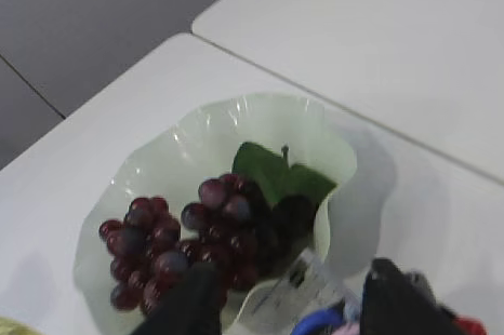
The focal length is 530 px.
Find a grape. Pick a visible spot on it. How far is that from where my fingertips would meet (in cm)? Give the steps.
Where the fingertips would meet: pixel (287, 276), depth ≈ 12.1 cm
Grape: pixel (211, 190), depth ≈ 32.2 cm
Ahead = object depth - fingertip depth = 32.2 - 12.1 = 20.1 cm
Right of the fingertips ≈ -4.8 cm
Down from the fingertips ≈ -1.0 cm
Straight-line distance = √(ahead² + right² + down²) = √(20.1² + (-4.8)² + (-1.0)²) = 20.7 cm
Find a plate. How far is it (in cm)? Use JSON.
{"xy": [195, 151], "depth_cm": 46.0}
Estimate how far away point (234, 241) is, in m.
0.312
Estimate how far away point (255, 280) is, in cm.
31.3
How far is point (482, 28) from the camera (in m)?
0.461
